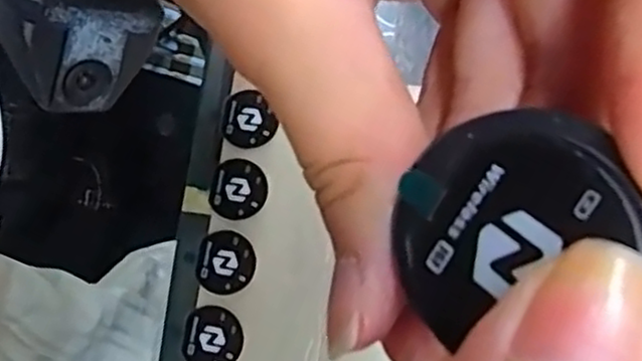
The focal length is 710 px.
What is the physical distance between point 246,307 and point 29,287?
120mm

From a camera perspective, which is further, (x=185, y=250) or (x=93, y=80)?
(x=185, y=250)

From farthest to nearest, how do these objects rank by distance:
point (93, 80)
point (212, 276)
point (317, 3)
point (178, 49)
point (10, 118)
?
point (178, 49) > point (10, 118) > point (212, 276) > point (93, 80) > point (317, 3)

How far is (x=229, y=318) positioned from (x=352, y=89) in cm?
19.9

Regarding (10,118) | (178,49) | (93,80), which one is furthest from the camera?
(178,49)

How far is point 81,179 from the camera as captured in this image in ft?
1.29

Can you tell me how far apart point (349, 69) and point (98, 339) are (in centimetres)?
31.2

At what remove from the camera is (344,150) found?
91 millimetres

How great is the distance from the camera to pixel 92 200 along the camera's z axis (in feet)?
1.30

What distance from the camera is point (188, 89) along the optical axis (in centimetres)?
40.4

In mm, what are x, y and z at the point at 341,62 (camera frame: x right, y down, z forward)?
(3, -15, 88)

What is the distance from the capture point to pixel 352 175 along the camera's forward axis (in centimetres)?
9.2

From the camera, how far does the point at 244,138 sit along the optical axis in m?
0.29

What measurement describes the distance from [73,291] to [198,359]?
0.10 metres

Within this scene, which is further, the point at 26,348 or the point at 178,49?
the point at 178,49

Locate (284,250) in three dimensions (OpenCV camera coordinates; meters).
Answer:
(-0.014, 0.027, 0.277)

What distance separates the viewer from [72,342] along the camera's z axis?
0.35m

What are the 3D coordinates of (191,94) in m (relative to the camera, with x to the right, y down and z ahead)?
(-0.074, -0.050, 0.405)

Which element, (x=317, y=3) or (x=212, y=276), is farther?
(x=212, y=276)

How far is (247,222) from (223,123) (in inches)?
1.66

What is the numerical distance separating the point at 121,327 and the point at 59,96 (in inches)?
10.01

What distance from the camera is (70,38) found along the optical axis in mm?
144

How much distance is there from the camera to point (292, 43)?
0.292 feet
